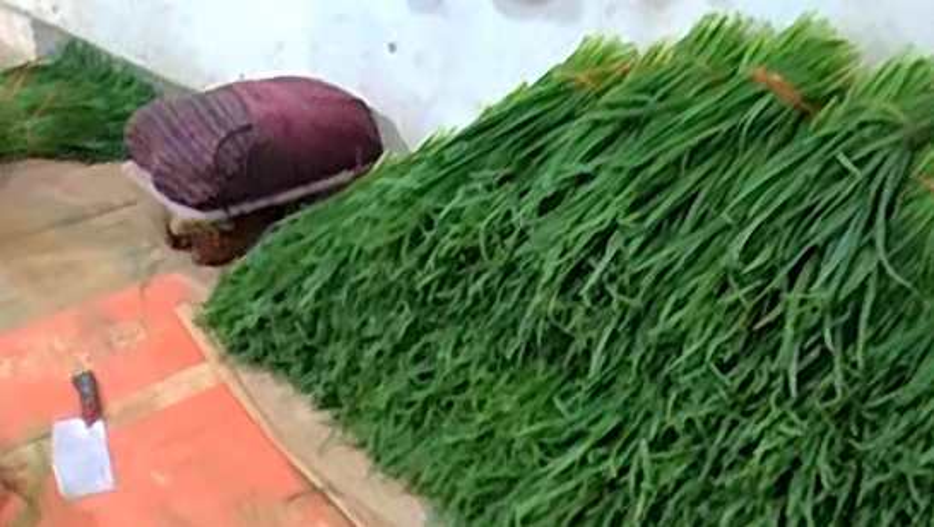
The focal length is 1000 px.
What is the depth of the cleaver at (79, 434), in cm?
138.9
